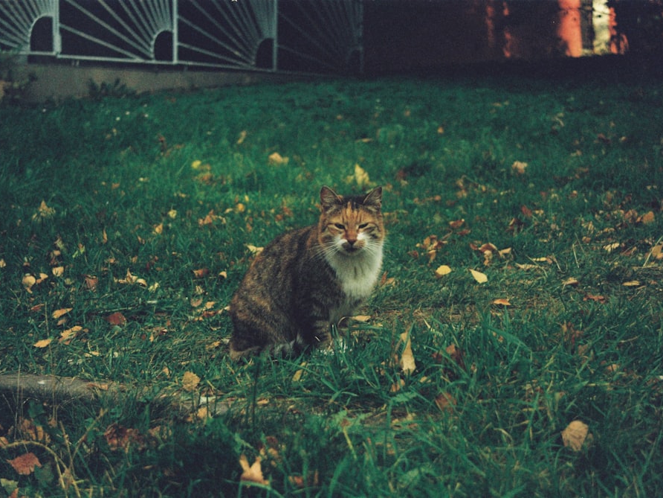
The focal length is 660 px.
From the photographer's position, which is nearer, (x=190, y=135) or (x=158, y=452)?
(x=158, y=452)

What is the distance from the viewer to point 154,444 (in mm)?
2437

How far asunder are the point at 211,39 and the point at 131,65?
2.12 metres

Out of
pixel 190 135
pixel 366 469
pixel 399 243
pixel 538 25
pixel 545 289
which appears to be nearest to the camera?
pixel 366 469

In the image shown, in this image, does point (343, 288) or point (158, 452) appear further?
point (343, 288)

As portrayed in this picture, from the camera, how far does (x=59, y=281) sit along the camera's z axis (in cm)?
442

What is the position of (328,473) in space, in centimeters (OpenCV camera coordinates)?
(-1, 73, 213)

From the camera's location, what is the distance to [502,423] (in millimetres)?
2302

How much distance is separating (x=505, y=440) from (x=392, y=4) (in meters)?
10.8

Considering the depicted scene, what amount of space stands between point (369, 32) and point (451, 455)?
10.4 meters

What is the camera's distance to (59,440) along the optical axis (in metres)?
2.66

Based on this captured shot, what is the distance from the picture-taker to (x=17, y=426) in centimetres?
286

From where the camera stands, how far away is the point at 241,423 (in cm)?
241

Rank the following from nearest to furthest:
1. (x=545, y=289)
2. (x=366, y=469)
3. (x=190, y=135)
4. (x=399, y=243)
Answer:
1. (x=366, y=469)
2. (x=545, y=289)
3. (x=399, y=243)
4. (x=190, y=135)

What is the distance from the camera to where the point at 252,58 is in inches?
485

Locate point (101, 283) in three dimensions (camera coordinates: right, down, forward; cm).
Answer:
(-156, 23, 445)

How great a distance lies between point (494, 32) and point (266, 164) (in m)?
5.03

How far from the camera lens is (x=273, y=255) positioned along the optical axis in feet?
12.0

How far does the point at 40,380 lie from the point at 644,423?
8.65ft

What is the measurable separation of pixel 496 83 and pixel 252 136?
13.8 ft

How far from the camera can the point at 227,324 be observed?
3.96 metres

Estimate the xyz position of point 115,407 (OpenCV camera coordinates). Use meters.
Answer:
(-0.91, 0.67, 2.77)

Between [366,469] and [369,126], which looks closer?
[366,469]
